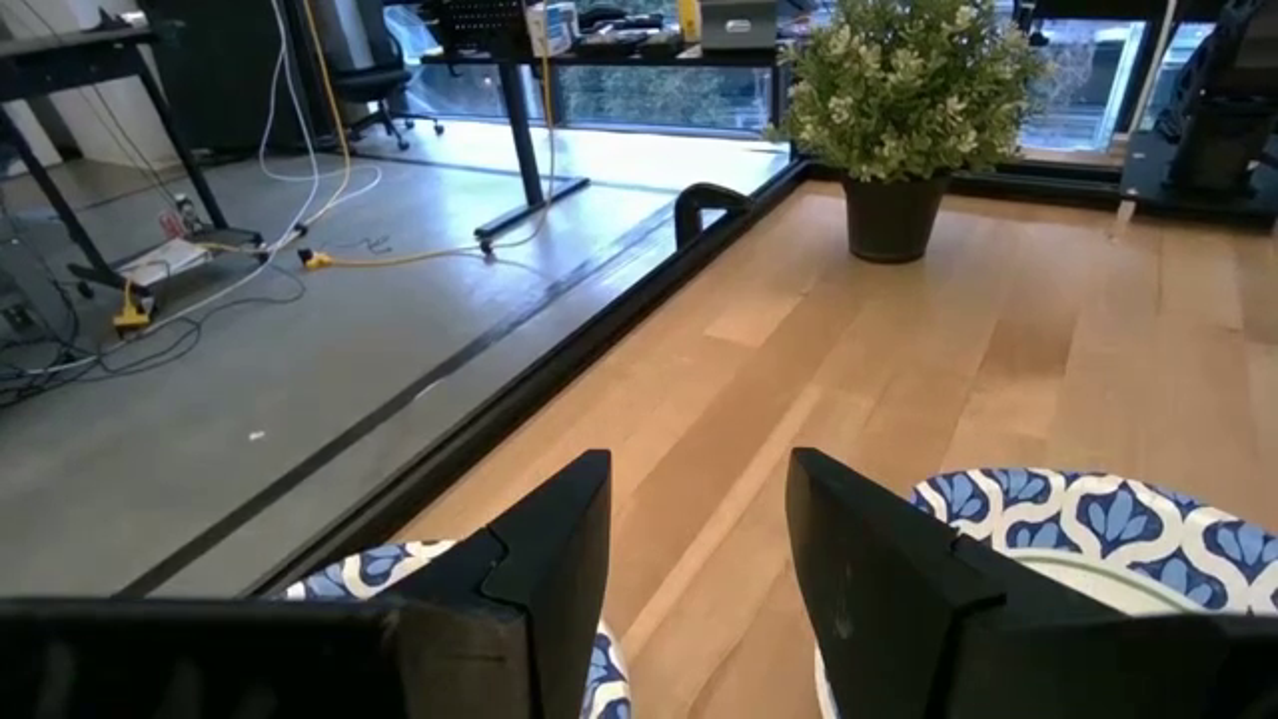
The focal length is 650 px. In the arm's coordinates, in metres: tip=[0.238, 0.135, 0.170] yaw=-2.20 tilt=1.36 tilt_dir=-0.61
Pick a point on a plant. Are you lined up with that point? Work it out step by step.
Plant: pixel (909, 100)
Going straight down, the gripper lands: below the picture
Gap right in the picture ≈ 0.175 m
Gap up in the picture ≈ 0.404 m
Picture right, in the arm's axes = (cos(yaw), sin(yaw)) = (cos(-2.20), sin(-2.20)) = (-0.589, -0.808)
Picture up, in the arm's axes = (-sin(yaw), cos(yaw)) = (0.808, -0.589)
Move = gap right × picture right + gap up × picture up = 0.175 × (-0.589, -0.808) + 0.404 × (0.808, -0.589) = (0.223, -0.379) m
Target = tip + move = (0.238, 0.135) + (0.223, -0.379) = (0.461, -0.244) m
Distance to move = √(0.223² + (-0.379)²) = 0.440 m
Lined up (within 0.02 m)? 0.440 ≥ 0.02, so no
